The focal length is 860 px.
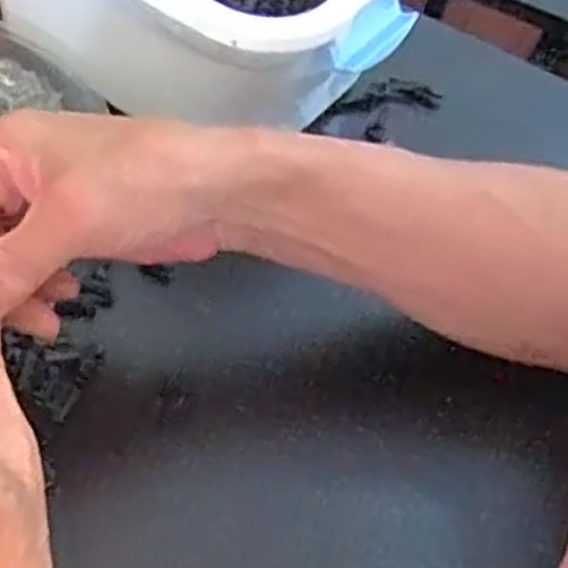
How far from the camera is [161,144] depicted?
1.038 feet

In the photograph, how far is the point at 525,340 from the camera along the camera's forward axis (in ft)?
1.374

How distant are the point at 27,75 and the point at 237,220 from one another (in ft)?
0.741

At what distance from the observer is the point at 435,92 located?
22.87 inches

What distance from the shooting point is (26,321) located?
0.326m

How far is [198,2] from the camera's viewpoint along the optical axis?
402 millimetres

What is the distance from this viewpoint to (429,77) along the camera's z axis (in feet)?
1.899

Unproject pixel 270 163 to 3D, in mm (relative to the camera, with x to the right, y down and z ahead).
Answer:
(-6, -48, 340)

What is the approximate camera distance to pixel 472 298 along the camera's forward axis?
396 millimetres

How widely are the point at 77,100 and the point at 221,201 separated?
0.199m

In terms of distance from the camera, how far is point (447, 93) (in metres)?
0.583

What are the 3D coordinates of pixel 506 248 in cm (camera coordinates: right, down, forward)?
(9.1, -1.6, 38.8)

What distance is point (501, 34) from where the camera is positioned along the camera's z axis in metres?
0.713

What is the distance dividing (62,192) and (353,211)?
12.4cm

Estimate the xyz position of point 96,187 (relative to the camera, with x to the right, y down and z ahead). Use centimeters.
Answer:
(-6.7, -3.5, 30.3)
